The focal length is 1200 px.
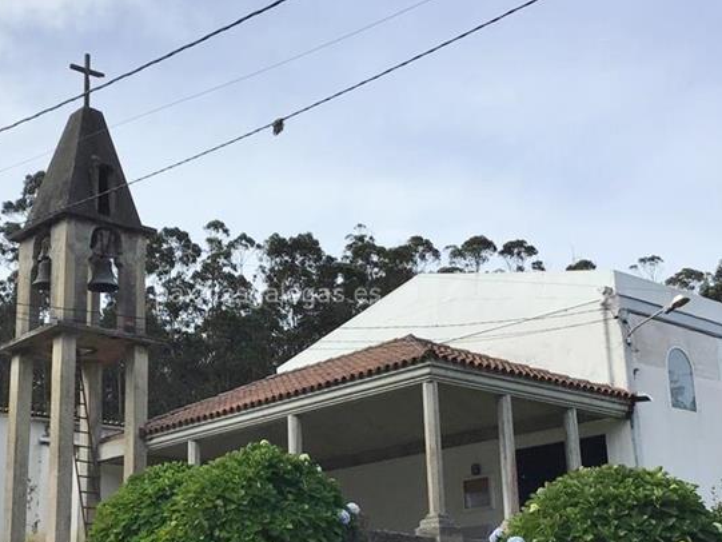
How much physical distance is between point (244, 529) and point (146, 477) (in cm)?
233

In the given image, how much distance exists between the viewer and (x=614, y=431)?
20.6 m

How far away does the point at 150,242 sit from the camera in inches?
1966

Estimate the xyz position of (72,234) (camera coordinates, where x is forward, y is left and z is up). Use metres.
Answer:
(19.44, 4.73, 0.60)

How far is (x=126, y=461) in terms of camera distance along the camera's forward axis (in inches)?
820

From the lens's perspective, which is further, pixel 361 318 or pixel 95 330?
pixel 361 318

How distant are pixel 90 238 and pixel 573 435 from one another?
27.8 feet

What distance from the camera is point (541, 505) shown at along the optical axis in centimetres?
1118

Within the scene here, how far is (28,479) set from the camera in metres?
22.0

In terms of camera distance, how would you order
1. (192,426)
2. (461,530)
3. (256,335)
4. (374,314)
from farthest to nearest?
(256,335) > (374,314) > (192,426) > (461,530)

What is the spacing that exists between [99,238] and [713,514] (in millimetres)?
11946

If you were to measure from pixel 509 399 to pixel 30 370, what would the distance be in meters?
8.39

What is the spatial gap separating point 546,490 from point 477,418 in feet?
31.2

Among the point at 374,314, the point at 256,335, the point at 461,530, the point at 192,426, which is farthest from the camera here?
the point at 256,335

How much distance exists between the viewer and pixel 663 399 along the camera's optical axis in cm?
2100

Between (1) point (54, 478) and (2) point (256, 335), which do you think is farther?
(2) point (256, 335)

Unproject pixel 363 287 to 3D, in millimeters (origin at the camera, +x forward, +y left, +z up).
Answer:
(51721, -97, -725)

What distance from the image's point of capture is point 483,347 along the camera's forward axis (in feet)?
74.5

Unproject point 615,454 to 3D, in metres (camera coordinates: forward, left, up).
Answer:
(20.52, -4.27, -3.09)

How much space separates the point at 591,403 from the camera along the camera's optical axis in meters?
19.6

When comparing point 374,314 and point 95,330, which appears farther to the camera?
point 374,314

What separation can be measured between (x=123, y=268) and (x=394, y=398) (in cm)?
509

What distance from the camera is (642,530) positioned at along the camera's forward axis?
10.5 meters
